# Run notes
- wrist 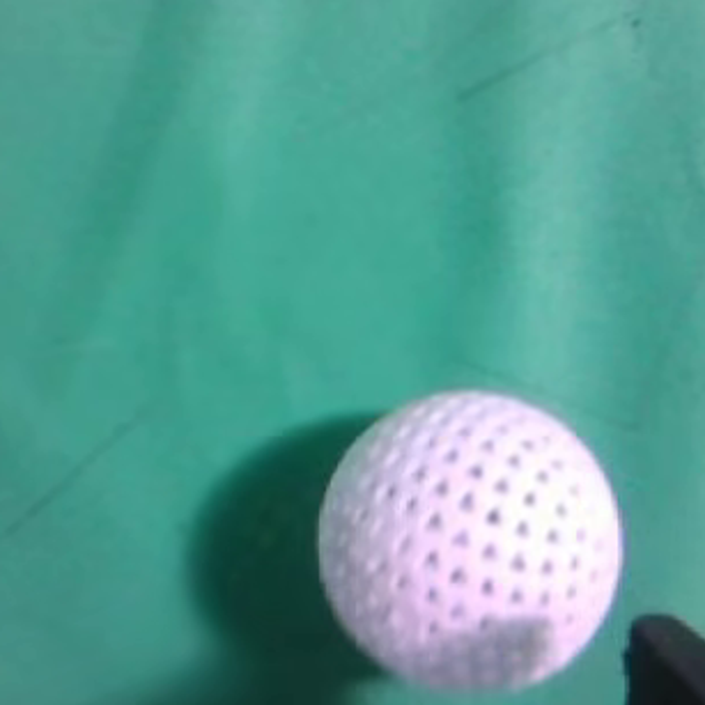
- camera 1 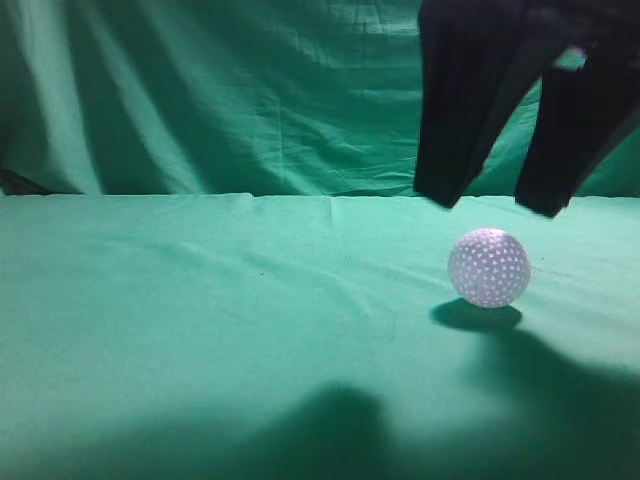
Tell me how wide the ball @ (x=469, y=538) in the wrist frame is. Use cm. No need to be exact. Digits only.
4
